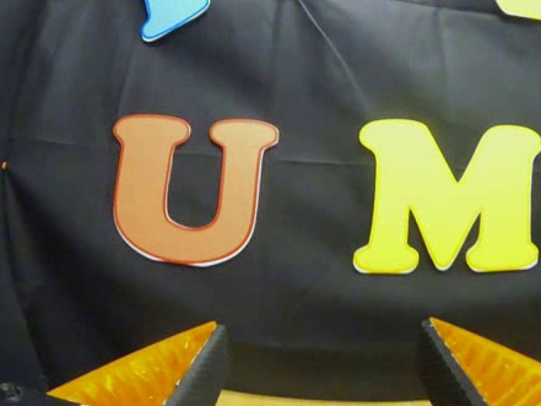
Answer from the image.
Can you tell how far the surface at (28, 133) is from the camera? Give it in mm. 607
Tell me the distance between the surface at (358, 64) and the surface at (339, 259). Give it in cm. 33
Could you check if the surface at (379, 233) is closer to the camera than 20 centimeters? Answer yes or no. No.
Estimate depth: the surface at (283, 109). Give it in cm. 56
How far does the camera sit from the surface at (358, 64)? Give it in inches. 21
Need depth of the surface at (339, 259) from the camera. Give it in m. 0.54
